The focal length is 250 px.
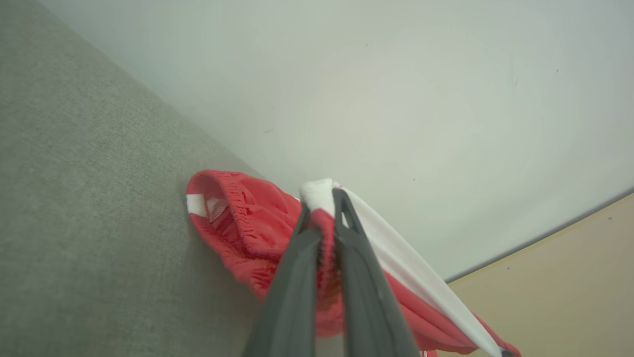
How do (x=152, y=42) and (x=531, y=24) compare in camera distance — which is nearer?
(x=152, y=42)

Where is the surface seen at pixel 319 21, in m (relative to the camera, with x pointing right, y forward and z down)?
(0.005, 0.403, -0.251)

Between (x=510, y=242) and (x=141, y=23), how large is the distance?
123.6 cm

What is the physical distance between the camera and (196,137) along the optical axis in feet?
0.898

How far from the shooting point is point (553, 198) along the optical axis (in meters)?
0.807

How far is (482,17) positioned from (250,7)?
393 millimetres

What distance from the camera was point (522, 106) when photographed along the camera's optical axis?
0.564 meters

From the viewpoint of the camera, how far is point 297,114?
0.491m

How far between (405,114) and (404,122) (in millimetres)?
19

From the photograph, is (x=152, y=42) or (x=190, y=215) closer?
(x=190, y=215)

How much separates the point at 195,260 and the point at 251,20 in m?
0.366

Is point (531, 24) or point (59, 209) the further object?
point (531, 24)

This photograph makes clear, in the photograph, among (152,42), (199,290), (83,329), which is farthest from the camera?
(152,42)

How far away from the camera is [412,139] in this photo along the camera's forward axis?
0.581m

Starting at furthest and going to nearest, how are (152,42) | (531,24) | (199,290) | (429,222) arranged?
1. (429,222)
2. (531,24)
3. (152,42)
4. (199,290)

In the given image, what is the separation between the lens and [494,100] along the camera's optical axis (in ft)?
1.783

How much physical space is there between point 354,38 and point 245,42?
0.180 metres

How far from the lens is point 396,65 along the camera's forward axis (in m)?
0.469

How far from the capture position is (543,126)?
613mm

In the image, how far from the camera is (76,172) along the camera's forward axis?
0.137 m

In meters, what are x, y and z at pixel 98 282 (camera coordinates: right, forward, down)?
(-0.109, 0.117, 0.052)

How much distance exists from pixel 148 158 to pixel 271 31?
306mm

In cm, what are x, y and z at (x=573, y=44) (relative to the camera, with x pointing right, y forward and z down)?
(52.1, 48.0, -27.3)
